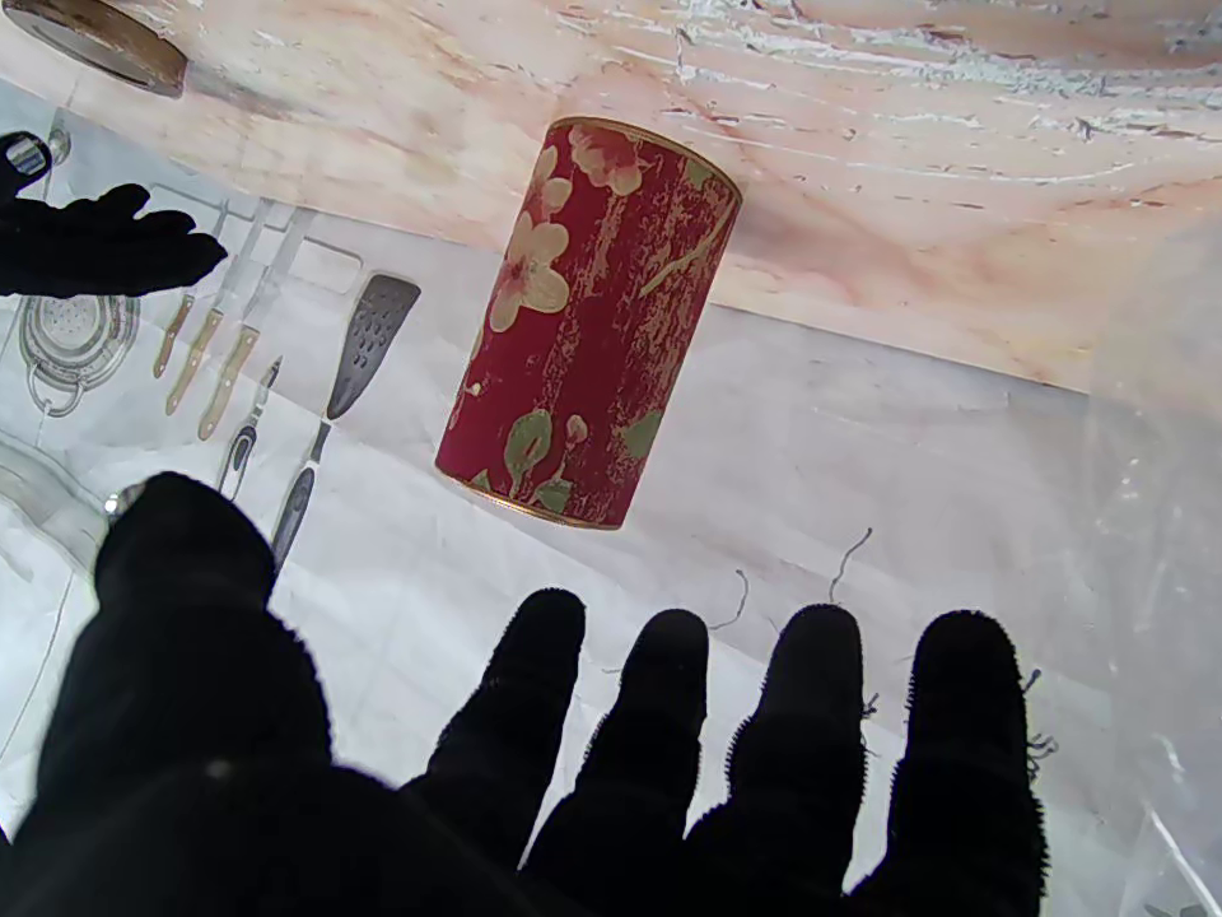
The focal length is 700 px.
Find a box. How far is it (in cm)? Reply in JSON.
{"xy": [586, 324], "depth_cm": 30.1}
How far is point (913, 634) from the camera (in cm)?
47.2
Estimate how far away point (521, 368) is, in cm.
30.6
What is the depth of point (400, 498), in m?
0.695
